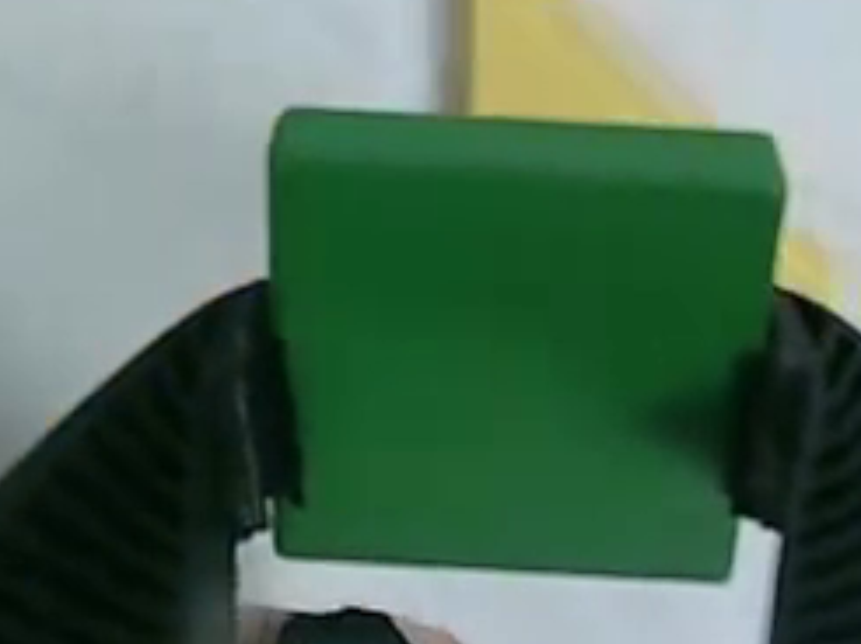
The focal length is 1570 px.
Operator: Hey, how wide's the green square (centimeters)? Roughly is fine. Don't use digits.
Robot: four centimetres
Operator: Checking: how far is the green square from my camera right now (centimeters)? Roughly is fine. Don't use digits.
Robot: twelve centimetres
